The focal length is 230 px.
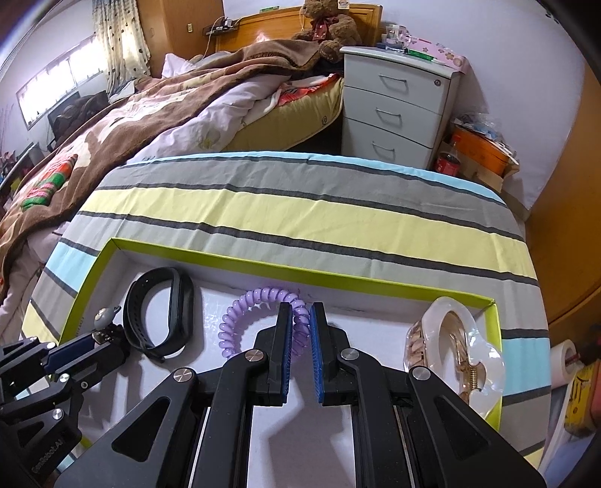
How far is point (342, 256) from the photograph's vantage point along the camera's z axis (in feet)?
0.53

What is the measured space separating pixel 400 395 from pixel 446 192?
0.21 metres

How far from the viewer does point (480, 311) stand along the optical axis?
105 mm

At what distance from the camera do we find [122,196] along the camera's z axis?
228mm

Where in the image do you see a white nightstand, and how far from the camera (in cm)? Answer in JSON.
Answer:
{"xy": [394, 101], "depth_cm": 63.1}

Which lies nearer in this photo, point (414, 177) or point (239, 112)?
point (414, 177)

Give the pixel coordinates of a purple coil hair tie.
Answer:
[244,319]

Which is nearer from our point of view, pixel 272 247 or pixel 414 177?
pixel 272 247

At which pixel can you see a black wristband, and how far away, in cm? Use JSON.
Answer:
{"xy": [162, 312], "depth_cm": 13.8}

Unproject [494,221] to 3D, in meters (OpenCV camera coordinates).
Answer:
(0.203, -0.032, 0.175)

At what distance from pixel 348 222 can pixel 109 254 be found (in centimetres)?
19.9

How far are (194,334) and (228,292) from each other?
0.120ft

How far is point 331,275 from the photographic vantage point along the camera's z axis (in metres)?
0.12

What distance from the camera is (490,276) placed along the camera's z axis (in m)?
0.14

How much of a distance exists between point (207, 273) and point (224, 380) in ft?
0.29

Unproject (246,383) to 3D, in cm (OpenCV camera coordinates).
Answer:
(-1.7, 4.2, 6.4)

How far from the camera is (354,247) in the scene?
0.545 ft

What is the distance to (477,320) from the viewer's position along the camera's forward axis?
10.8 cm

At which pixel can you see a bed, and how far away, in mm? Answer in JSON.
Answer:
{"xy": [145, 112], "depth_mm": 636}

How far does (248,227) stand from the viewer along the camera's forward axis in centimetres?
18.2

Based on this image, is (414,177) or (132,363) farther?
(414,177)
